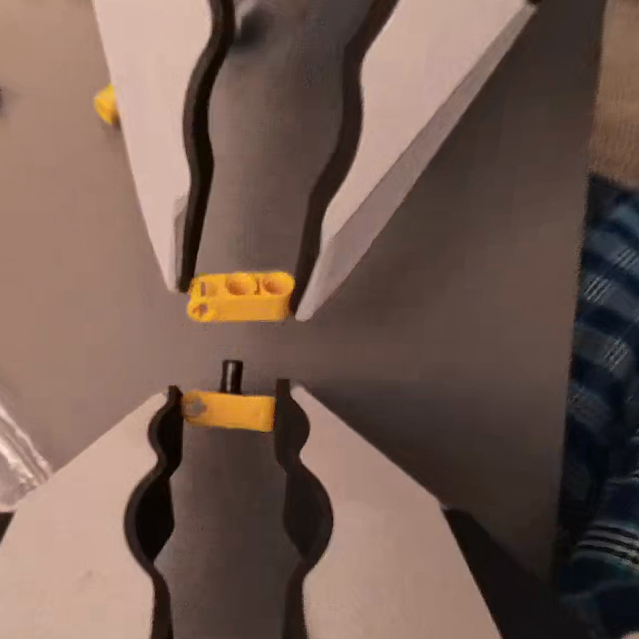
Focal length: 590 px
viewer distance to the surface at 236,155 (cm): 18.8
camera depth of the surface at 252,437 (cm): 16.4
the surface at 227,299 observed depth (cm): 12.9
